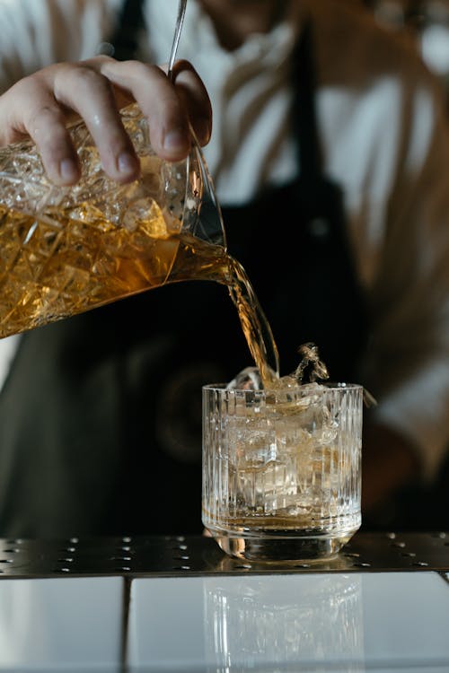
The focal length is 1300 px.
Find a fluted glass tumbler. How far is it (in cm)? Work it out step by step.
Position in the image: (283, 470)
Endpoints: (270, 560), (292, 389)
Span in pixels = √((292 − 270)² + (560 − 389)²) = 172 px
Physical span ≈ 8.9 cm
Distance = focal length × physical span ÷ span in pixels = 1300 × 8.9 ÷ 172 = 67.3 cm
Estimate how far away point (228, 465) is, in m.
0.684
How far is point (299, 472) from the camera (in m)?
0.669
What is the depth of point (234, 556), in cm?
69.7
